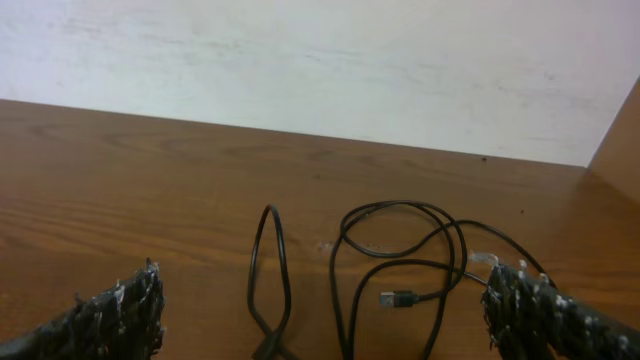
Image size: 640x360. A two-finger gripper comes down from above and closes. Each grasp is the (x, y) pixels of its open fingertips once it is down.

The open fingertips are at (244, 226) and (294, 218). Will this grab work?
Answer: Yes

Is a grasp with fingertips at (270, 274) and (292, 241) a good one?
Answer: No

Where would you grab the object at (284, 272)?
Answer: [[265, 239], [291, 235]]

